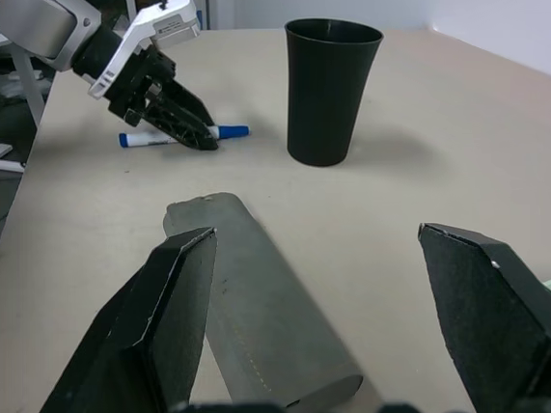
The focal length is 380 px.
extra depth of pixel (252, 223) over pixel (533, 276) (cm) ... 18
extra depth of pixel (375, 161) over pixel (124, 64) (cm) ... 7
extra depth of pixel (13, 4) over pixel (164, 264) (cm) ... 20
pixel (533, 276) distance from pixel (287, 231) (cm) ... 22
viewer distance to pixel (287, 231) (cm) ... 28
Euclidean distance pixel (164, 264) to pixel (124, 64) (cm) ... 28
